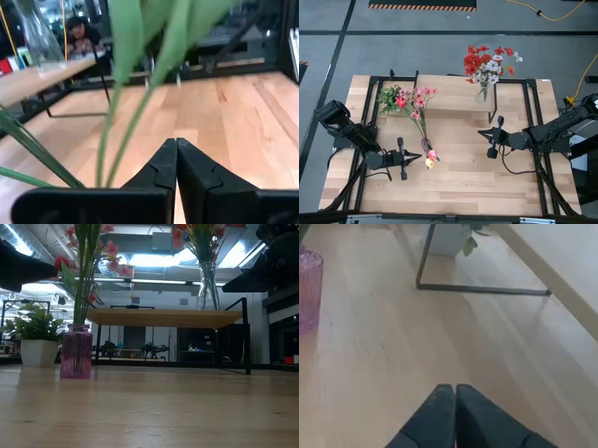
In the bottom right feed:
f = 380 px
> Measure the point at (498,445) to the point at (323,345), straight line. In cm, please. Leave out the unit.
29.8
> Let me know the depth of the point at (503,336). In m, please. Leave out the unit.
0.433
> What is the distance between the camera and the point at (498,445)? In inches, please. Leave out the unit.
2.7
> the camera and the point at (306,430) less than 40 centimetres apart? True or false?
true
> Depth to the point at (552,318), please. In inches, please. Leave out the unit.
19.6
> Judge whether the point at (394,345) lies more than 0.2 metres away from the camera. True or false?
true
